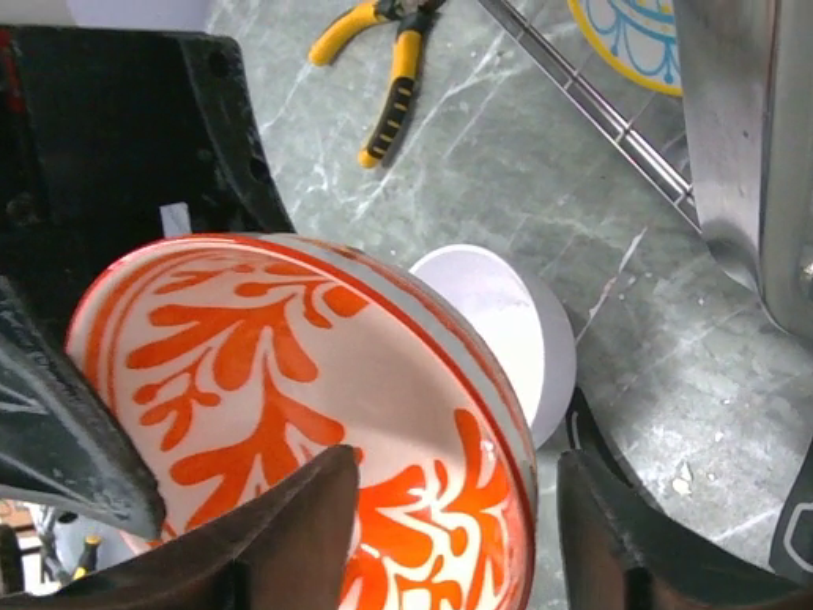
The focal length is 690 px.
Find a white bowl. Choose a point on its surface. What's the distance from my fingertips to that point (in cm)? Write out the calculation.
Where the fingertips would meet: at (458, 461), depth ≈ 14.9 cm
White bowl: at (498, 295), depth ≈ 35.2 cm
Forward = object depth - fingertip depth = 35.2 - 14.9 = 20.3 cm
Right of the fingertips ≈ 1.3 cm
Down from the fingertips ≈ -6.0 cm
Straight-line distance = sqrt(forward^2 + right^2 + down^2) = sqrt(20.3^2 + 1.3^2 + (-6.0)^2) = 21.2 cm
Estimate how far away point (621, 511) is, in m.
0.102
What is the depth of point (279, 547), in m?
0.094
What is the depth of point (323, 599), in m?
0.118
